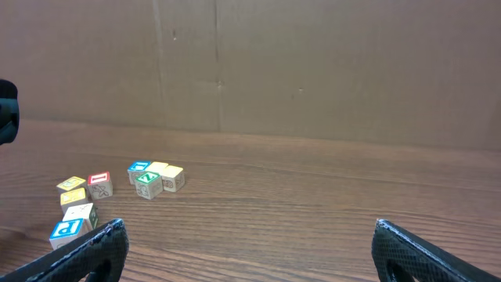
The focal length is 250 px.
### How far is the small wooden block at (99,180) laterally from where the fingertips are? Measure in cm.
23.6 to the left

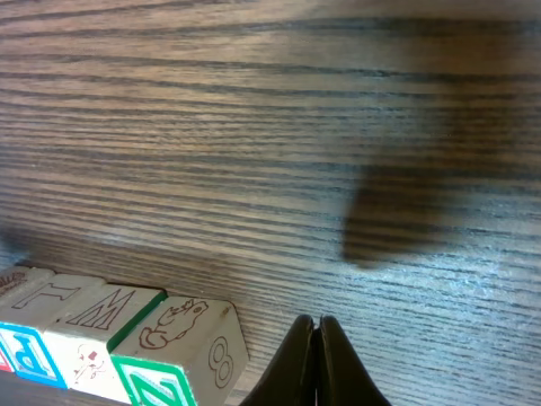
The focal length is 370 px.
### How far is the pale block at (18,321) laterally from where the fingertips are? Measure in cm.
10.7 to the left

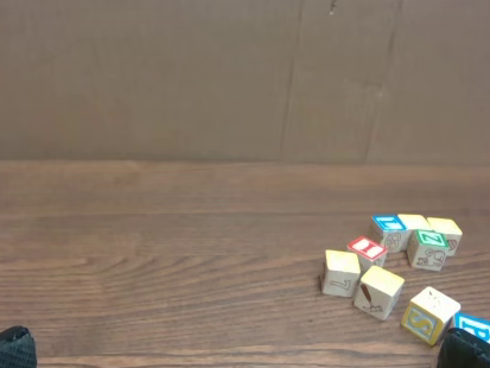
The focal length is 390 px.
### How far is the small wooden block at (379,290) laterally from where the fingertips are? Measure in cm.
12.5 to the right

